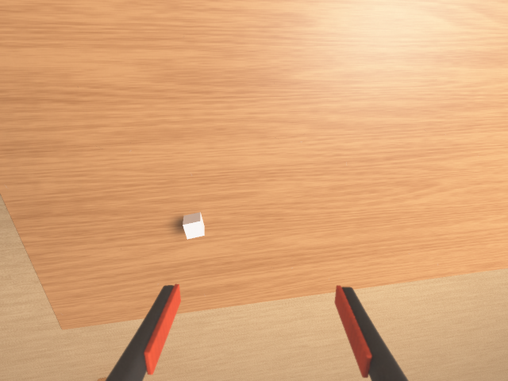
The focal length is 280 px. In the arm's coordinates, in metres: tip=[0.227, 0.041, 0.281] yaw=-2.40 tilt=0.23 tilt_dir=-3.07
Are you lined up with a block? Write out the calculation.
Block: pixel (194, 225)
Where the gripper would land: (218, 126)
Error right in the picture ≈ -0.042 m
Error up in the picture ≈ -0.129 m
Picture right, in the arm's axes = (cos(yaw), sin(yaw)) = (cos(-2.40), sin(-2.40)) = (-0.737, -0.675)
Picture up, in the arm's axes = (-sin(yaw), cos(yaw)) = (0.675, -0.737)
Move = error right × picture right + error up × picture up = -0.042 × (-0.737, -0.675) + (-0.129) × (0.675, -0.737) = (-0.056, 0.123) m
Goal = tip + move = (0.227, 0.041) + (-0.056, 0.123) = (0.171, 0.164) m
Length of the move = √((-0.056)² + 0.123²) = 0.135 m
Lined up (within 0.02 m)? 0.135 ≥ 0.02, so no
